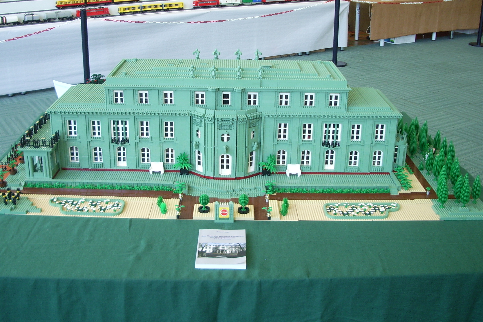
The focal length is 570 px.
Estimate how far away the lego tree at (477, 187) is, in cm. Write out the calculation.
Endpoints: (478, 175), (475, 203)
Real size ≈ 9.8 cm
Size in the image = √((478 − 475)² + (203 − 175)²) = 28 px
Distance from the camera = focal length × real size / size in the image = 570 × 9.8 / 28 = 199.5 cm
